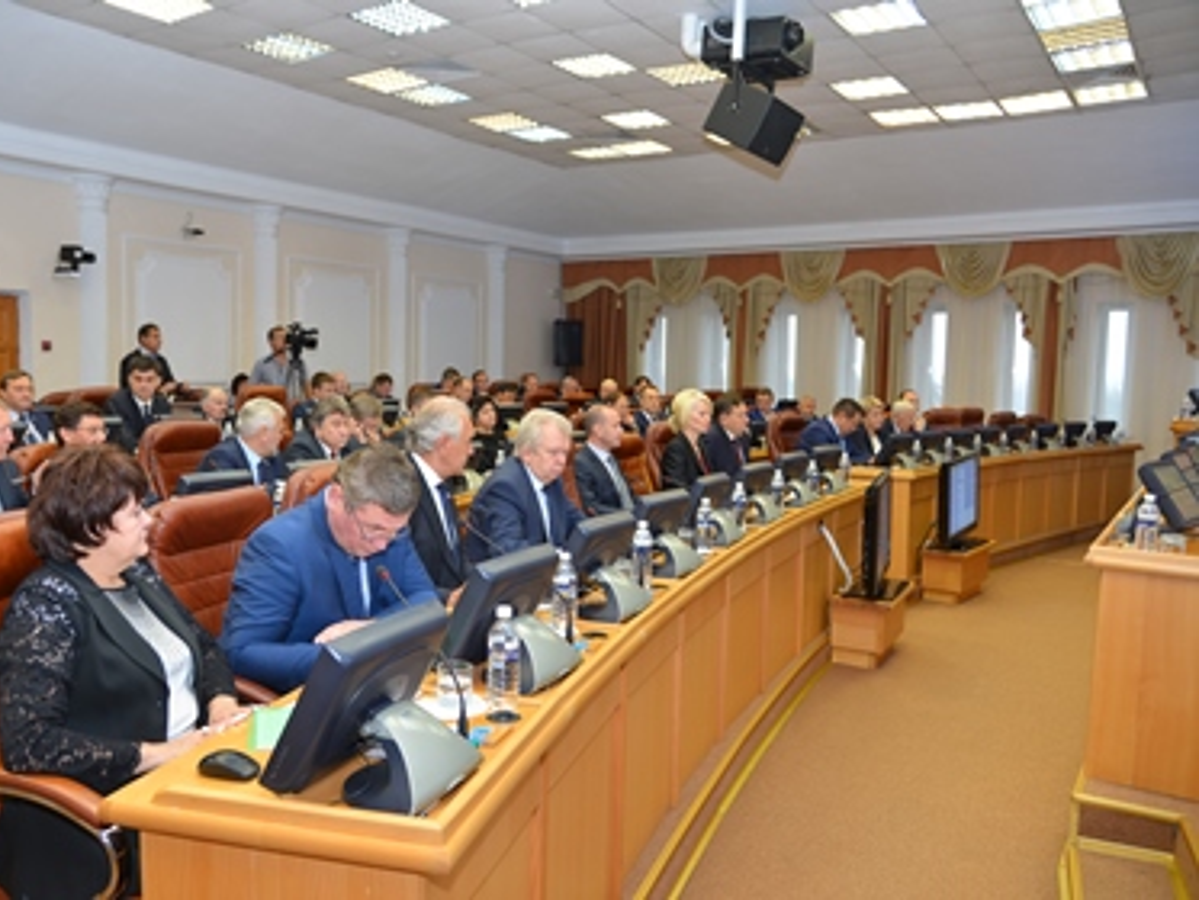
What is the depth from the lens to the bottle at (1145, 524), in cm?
321.0
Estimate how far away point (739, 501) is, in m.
4.567
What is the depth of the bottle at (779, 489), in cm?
491.6
